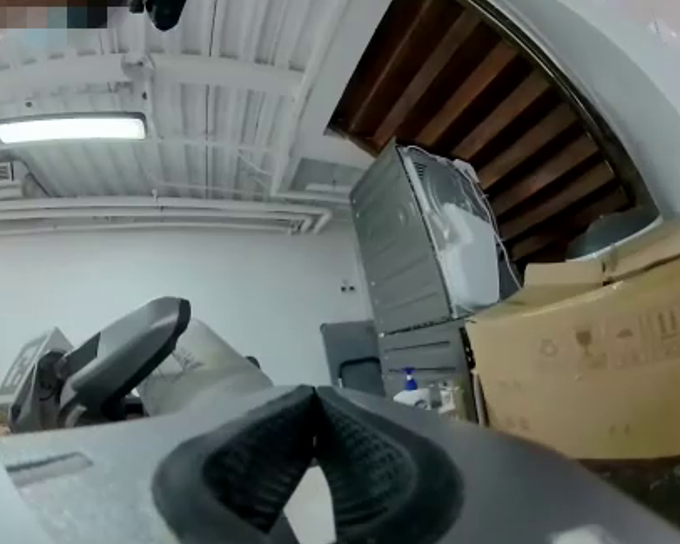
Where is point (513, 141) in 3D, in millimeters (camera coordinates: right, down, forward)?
(1286, -933, 1549)

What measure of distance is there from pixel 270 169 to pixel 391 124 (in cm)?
124.5

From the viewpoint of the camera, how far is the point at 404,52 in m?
1.287

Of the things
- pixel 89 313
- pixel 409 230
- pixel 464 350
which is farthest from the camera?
pixel 89 313

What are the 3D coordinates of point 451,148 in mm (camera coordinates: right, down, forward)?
(890, -961, 1798)

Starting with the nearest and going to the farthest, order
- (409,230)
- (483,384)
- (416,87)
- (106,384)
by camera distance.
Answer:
(106,384), (483,384), (409,230), (416,87)

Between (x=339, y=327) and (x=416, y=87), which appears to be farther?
(x=339, y=327)

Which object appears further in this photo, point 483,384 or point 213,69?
point 213,69

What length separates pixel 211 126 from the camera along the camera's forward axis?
1.742 metres

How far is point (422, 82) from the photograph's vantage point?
1420 mm

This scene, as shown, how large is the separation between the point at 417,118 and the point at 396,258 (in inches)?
48.13

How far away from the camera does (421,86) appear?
4.726 ft

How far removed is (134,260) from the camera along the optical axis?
81.05 inches

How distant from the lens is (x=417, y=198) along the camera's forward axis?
1.041 meters

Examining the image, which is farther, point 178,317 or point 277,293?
point 277,293

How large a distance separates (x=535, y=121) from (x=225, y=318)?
9.883ft

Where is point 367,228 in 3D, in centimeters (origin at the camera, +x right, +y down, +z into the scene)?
(15.1, -23.4, 135.1)

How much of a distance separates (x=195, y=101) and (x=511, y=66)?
85.70 inches

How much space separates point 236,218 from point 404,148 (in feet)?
6.613

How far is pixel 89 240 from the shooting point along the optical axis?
1888mm

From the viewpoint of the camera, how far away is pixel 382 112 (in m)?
1.746

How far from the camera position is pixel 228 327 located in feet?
7.397

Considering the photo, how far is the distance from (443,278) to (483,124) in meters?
1.374
